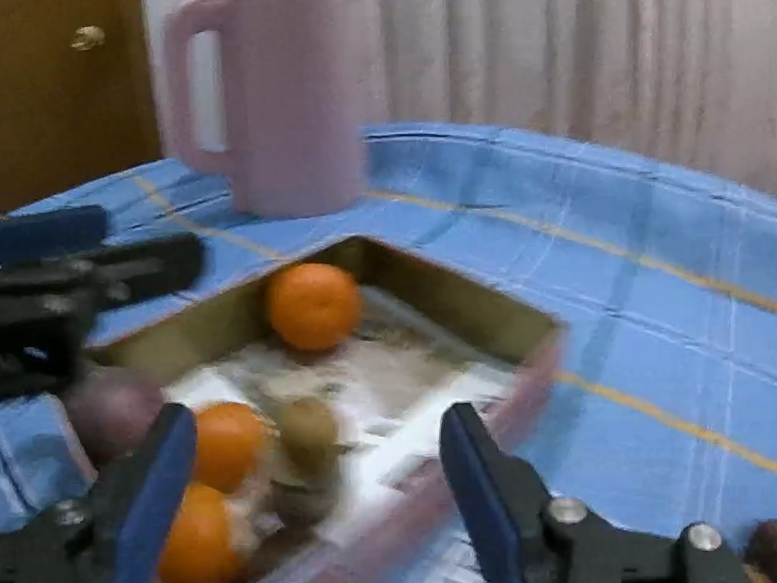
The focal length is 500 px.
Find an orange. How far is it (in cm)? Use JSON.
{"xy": [313, 304], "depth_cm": 25.9}
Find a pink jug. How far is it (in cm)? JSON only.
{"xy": [290, 48], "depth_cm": 38.5}
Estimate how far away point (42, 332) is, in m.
0.087
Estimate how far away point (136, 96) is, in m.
1.025
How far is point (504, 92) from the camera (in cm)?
117.2
